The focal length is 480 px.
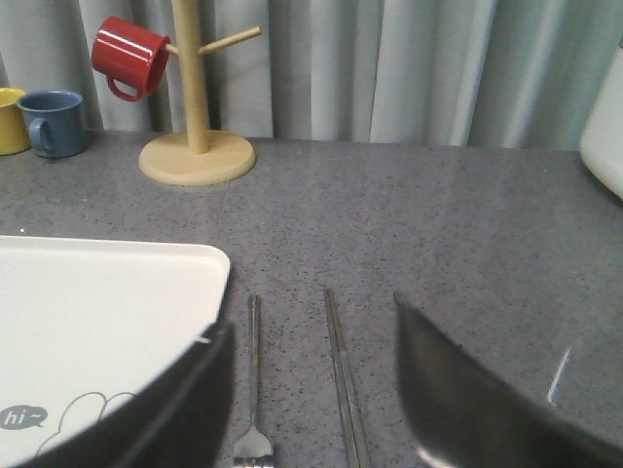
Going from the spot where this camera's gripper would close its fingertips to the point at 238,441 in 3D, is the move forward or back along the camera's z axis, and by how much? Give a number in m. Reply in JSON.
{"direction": "forward", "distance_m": 0.194}

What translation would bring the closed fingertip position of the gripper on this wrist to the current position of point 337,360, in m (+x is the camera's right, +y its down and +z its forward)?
(0.019, 0.072, 0.247)

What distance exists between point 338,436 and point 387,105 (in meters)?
0.494

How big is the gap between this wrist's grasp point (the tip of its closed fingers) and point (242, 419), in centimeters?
23.5

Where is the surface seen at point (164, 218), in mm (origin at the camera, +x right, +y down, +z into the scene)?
(-156, -4, 523)

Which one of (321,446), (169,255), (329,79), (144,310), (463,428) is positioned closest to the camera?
(463,428)

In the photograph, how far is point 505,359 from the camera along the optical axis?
375mm

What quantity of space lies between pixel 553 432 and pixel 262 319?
1.134 ft

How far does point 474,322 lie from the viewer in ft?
1.337

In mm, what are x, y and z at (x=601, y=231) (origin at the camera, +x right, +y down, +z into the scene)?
(320, 10, 530)

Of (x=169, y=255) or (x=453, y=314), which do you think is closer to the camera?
(x=453, y=314)

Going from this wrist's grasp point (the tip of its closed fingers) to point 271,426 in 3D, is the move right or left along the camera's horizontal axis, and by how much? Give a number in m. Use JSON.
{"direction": "left", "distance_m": 0.028}

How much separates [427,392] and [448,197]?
52.0cm

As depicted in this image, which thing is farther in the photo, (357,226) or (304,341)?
(357,226)

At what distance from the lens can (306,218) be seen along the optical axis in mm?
533

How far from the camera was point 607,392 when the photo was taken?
1.156 ft

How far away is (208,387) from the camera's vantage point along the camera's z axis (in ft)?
0.282

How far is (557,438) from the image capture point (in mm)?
66

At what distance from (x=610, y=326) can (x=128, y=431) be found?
44.5 cm

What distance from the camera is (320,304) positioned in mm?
418

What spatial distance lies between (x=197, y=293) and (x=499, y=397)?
36.9cm

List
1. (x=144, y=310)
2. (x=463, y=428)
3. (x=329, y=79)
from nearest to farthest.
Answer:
(x=463, y=428) < (x=144, y=310) < (x=329, y=79)

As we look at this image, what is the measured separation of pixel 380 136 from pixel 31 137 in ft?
1.529

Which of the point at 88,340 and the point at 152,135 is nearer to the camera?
the point at 88,340

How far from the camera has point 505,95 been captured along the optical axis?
0.691 metres

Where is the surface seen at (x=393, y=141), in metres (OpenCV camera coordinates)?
(0.128, -0.121, 0.718)

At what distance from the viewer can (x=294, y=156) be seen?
663 mm
